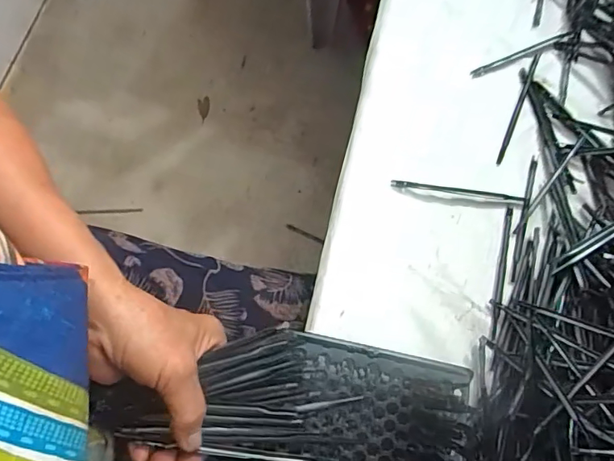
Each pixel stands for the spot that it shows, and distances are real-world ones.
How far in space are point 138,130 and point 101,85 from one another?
0.143 metres

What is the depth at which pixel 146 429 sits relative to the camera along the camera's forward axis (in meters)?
0.326

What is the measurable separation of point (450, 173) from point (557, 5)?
243 mm

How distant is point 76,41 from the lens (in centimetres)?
120.4

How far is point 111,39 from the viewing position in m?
1.200

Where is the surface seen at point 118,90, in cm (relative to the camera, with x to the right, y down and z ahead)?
(-42.3, -31.4, 112.4)

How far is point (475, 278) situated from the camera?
467 mm

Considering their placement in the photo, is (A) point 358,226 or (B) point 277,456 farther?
(A) point 358,226

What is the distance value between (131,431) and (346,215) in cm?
25.6

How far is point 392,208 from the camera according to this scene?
47.9 cm

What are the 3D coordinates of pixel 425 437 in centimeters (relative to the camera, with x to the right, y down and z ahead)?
(8.3, 14.4, 34.8)

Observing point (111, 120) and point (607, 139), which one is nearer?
point (607, 139)

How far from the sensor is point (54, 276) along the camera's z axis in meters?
0.241

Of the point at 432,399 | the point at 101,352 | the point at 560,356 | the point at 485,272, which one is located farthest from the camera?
the point at 485,272

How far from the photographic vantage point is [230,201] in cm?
108.3

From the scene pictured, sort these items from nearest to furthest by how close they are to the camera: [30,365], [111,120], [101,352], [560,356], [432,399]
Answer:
[30,365]
[101,352]
[432,399]
[560,356]
[111,120]

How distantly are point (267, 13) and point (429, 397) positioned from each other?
108.2 cm

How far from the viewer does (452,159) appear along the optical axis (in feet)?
1.646

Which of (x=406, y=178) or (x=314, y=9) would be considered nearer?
(x=406, y=178)

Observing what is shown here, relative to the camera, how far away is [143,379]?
30.0 cm

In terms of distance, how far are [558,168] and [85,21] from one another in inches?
45.61

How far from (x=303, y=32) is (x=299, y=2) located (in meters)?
0.095

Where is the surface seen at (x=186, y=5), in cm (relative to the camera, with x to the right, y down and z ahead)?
(-29.1, -54.4, 120.9)
